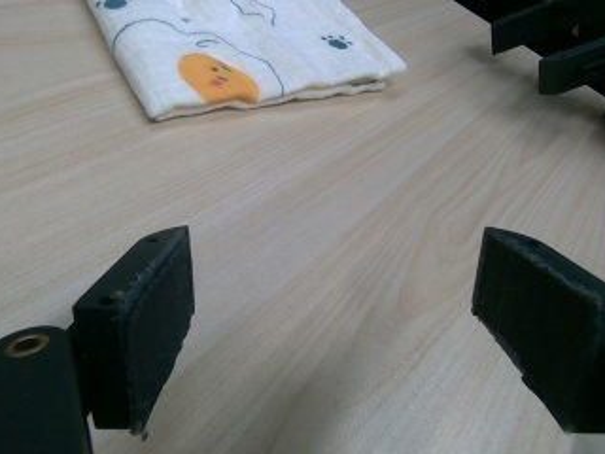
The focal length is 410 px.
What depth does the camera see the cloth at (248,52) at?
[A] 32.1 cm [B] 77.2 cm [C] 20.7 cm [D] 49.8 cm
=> C
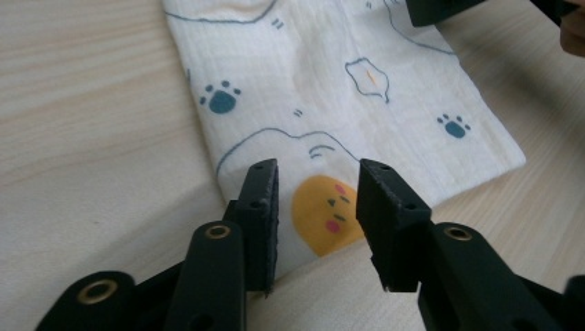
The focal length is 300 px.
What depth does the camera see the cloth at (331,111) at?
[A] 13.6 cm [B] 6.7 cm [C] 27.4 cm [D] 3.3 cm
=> A
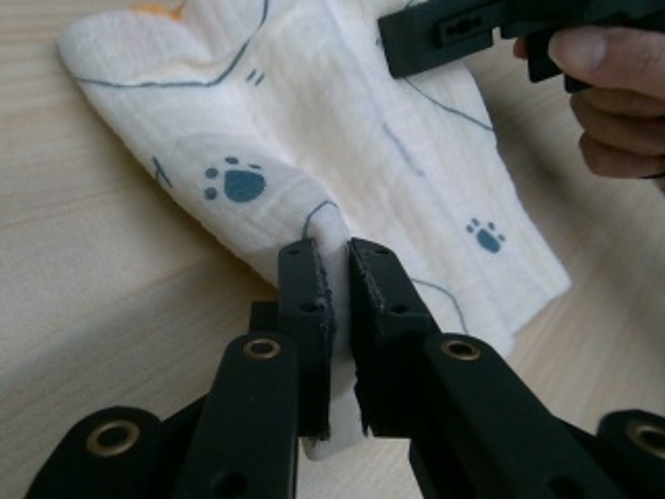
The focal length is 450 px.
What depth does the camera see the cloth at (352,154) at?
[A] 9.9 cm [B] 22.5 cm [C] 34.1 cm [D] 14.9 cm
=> D
